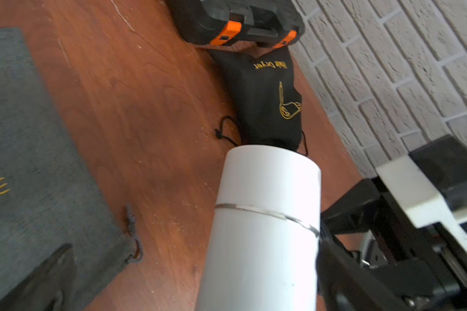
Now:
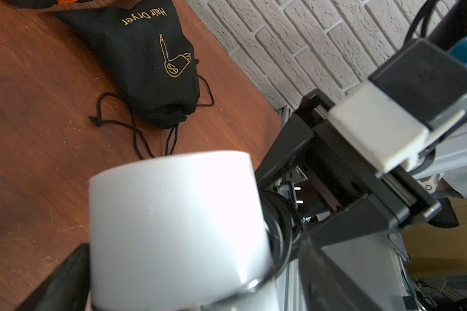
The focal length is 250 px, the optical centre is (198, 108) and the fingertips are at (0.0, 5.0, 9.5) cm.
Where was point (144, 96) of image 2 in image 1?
[258, 126]
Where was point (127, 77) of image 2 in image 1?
[249, 108]
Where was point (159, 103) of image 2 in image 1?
[269, 135]
